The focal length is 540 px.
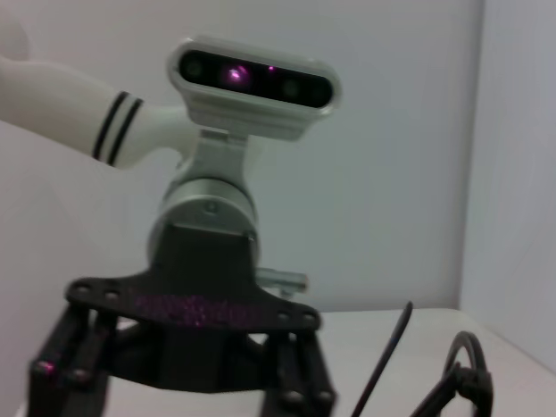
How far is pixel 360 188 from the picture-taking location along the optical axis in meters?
0.797

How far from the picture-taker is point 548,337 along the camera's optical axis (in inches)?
25.89

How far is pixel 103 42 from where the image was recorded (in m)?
0.689

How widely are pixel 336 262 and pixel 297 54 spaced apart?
309 mm

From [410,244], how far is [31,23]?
0.600m

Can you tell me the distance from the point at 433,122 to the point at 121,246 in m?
0.480

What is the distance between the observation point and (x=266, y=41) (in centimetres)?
72.3

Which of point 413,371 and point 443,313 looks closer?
point 413,371

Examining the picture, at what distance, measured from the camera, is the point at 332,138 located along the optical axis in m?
0.771

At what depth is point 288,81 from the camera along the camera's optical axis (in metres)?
0.215

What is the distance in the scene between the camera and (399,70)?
0.767 m

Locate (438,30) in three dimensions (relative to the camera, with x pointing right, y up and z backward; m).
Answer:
(0.226, 0.250, -0.765)

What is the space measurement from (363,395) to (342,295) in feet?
0.838

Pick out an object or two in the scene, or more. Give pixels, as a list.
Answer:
- glasses (455, 387)

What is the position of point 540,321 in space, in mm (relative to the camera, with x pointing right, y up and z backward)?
(325, -139, -672)

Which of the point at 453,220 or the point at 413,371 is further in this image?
the point at 453,220

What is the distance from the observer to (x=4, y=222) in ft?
2.351
